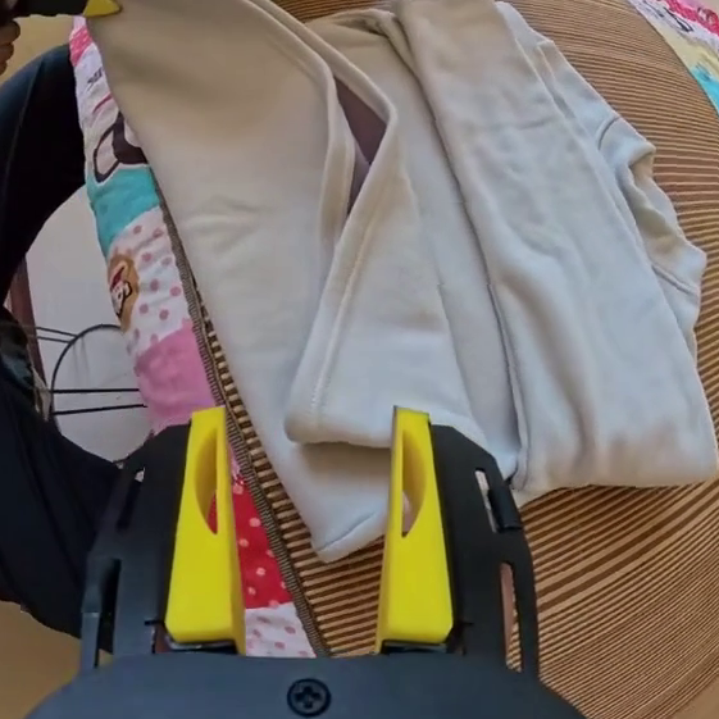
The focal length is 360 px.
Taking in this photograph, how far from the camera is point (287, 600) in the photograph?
0.750 feet

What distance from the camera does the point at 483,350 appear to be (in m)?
0.247

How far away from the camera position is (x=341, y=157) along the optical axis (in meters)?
0.223

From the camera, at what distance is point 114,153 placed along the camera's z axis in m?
0.271

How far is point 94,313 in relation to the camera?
0.843 metres

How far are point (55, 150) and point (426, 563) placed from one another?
595 millimetres

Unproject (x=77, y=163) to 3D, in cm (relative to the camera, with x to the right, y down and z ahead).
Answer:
(-37.7, -29.8, 37.0)

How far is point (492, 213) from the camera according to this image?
26.3cm

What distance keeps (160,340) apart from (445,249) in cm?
22.3

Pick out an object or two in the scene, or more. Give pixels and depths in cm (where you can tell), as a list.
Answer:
- bed (615, 587)
- white long sleeve (462, 267): 26.0 cm

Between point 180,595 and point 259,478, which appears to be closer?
point 180,595

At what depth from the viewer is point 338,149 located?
0.223 m

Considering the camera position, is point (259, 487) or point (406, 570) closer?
point (406, 570)

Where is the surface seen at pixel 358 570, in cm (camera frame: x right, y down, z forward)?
(0.3, 15.4, 23.5)

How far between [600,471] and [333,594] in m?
0.216

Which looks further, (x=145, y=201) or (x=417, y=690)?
(x=145, y=201)

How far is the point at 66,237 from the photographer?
0.853 meters

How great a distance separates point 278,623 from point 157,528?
0.233 m
